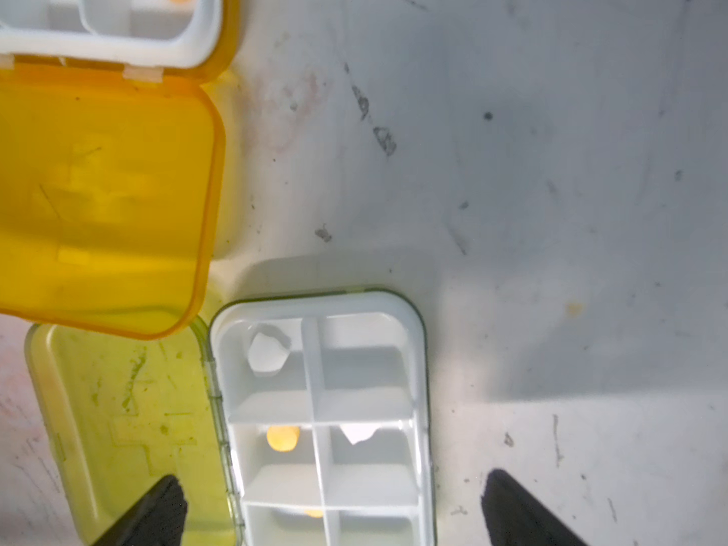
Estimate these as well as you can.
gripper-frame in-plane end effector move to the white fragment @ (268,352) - Left by 0.8 in, up by 0.5 in
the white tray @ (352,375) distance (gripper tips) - 1.4 in
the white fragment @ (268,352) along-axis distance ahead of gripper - 1.5 in
